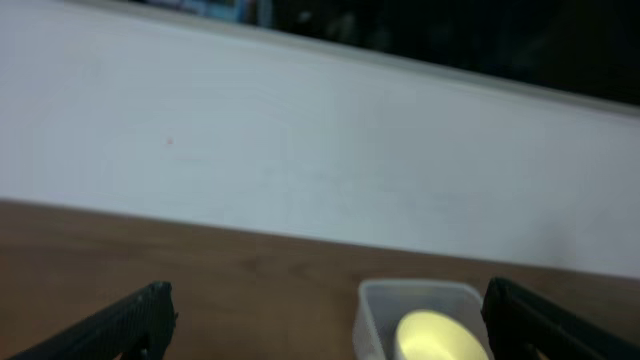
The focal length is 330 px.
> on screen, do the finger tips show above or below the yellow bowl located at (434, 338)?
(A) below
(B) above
B
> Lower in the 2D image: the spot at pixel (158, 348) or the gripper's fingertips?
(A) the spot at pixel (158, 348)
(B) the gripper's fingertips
A
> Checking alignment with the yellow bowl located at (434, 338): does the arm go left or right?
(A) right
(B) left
A
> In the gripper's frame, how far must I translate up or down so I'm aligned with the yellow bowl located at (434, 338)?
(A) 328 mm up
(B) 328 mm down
B
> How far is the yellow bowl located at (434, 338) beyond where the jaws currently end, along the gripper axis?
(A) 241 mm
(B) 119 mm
A
